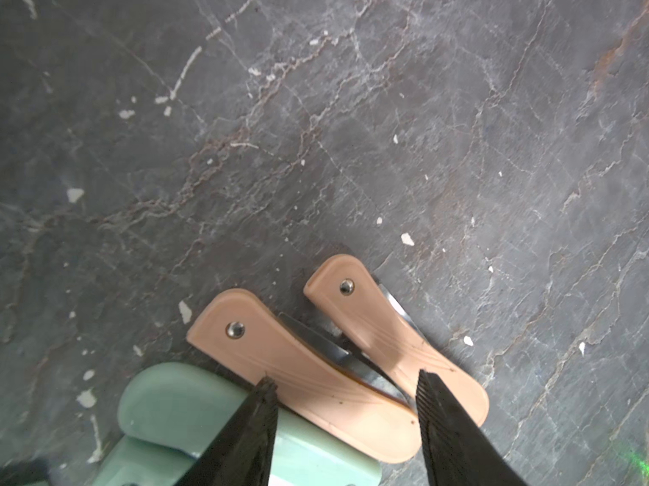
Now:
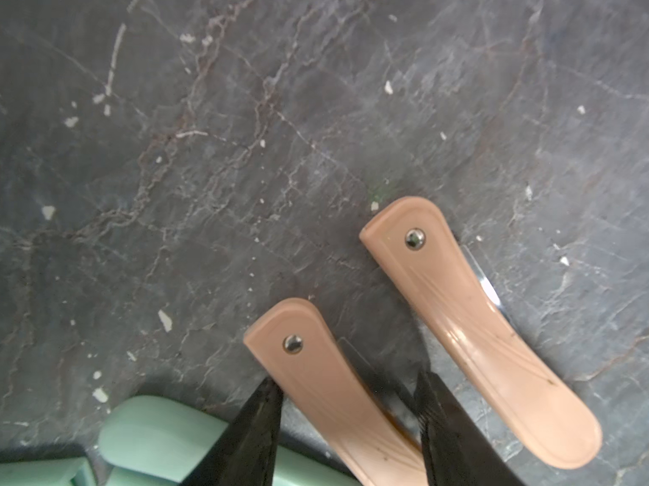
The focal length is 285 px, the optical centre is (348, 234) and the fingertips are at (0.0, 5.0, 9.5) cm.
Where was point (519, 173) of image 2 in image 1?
[468, 208]
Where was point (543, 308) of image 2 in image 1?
[479, 301]
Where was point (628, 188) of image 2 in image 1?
[522, 224]
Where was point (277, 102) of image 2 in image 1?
[318, 134]
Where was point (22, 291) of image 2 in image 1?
[12, 277]
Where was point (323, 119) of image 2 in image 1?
[350, 152]
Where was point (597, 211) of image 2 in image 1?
[508, 237]
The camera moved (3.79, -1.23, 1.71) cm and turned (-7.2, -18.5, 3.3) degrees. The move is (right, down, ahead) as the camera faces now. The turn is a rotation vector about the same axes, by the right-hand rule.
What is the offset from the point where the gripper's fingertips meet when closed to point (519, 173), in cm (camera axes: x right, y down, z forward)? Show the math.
In image 1: (468, 208)
Lens distortion: small
Corrected for the turn = (468, 208) rotated by (7.2, 18.5, -3.3) degrees = (600, 149)
Shift in x = 600 − 519 = 81 px
Pixels from centre = 600 − 348 = 252 px
Depth = (focal length × move right − pixels from centre × move ahead) ÷ shift = (285 × 3.79 − 252 × 1.71) ÷ 81 = (1080.15 − 430.92) ÷ 81 = 649.23 ÷ 81 = 8.0 cm
Right of the camera = (x − centre x) × depth ÷ focal length = (519 − 348) × 8.0 ÷ 285 = 4.8 cm
Down from the camera = (y − centre y) × depth ÷ focal length = (173 − 234) × 8.0 ÷ 285 = -1.7 cm
Offset = (right, down, depth) − fingertips = (4.8, -1.7, 8.0) − (0.0, 5.0, 9.5) = (4.8, -6.7, -1.5) cm
Would closing now pinch that exact spot? no
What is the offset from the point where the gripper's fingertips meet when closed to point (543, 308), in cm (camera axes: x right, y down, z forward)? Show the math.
In image 1: (479, 301)
Lens distortion: small
Corrected for the turn = (479, 301) rotated by (7.2, 18.5, -3.3) degrees = (614, 263)
Shift in x = 614 − 543 = 71 px
Pixels from centre = 614 − 348 = 266 px
Depth = (focal length × move right − pixels from centre × move ahead) ÷ shift = (285 × 3.79 − 266 × 1.71) ÷ 71 = (1080.15 − 454.86) ÷ 71 = 625.29 ÷ 71 = 8.8 cm
Right of the camera ≈ 6.0 cm
Down from the camera ≈ 2.1 cm
Offset = (right, down, depth) − fingertips = (6.0, 2.1, 8.8) − (0.0, 5.0, 9.5) = (6.0, -2.9, -0.7) cm
Would closing now pinch that exact spot? no
